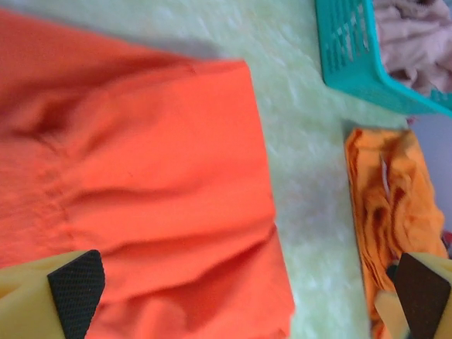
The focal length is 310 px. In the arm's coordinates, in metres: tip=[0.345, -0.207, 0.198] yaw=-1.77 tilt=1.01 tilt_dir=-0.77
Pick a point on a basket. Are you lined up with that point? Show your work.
Basket: pixel (354, 70)
Going straight down, the gripper lands at: (102, 241)
Error right in the image ≈ 0.287 m
Error up in the image ≈ 0.234 m
Image right, in the arm's axes = (cos(yaw), sin(yaw)) = (cos(-1.77), sin(-1.77)) = (-0.198, -0.980)
Image up, in the arm's axes = (-sin(yaw), cos(yaw)) = (0.980, -0.198)
Move = error right × image right + error up × image up = 0.287 × (-0.198, -0.980) + 0.234 × (0.980, -0.198) = (0.172, -0.328) m
New position = tip + move = (0.345, -0.207) + (0.172, -0.328) = (0.517, -0.535) m
Length of the move = √(0.172² + (-0.328)²) = 0.370 m
Lined up (within 0.02 m)? 0.370 ≥ 0.02, so no
